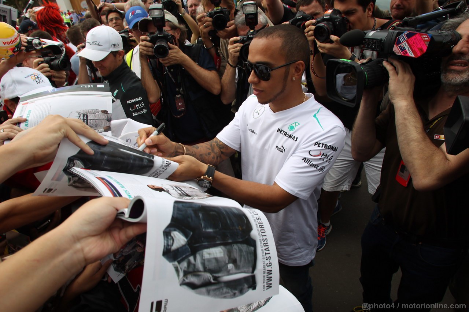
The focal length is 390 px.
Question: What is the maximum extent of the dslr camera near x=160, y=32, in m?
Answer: around 0.223 m

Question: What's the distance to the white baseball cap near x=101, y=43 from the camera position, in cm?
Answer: Around 162.1 cm.

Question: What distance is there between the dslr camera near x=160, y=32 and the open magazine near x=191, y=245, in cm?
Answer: roughly 122.5 cm

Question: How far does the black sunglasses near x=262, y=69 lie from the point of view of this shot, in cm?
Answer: It's about 112.4 cm away.

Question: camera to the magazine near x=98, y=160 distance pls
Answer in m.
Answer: The depth is 0.817 m.

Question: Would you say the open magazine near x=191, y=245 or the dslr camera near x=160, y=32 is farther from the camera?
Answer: The dslr camera is deeper.

